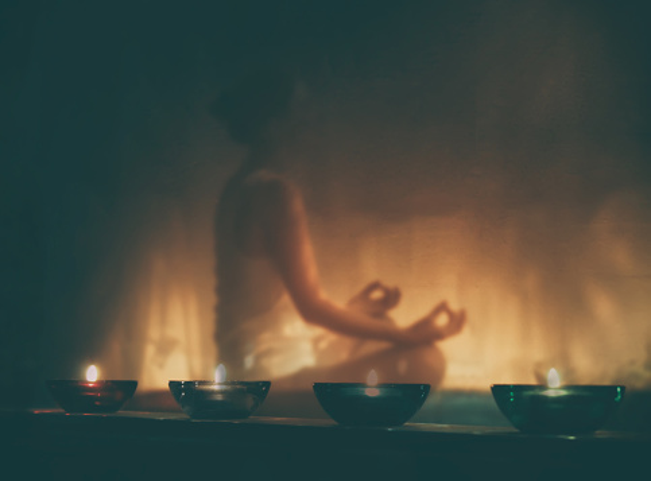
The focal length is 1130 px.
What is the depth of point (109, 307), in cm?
129.2
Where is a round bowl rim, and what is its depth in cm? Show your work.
Location: (560, 386)
Edge pixels: (491, 386), (624, 387)
Size in the image = sqrt((624 - 491)**2 + (387 - 386)**2) = 133 px
Real size ~ 11.0 cm
Depth = focal length * real size / size in the image = 1130 * 11.0 / 133 = 93.5 cm
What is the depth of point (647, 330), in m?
1.01
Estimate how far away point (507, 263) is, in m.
1.07
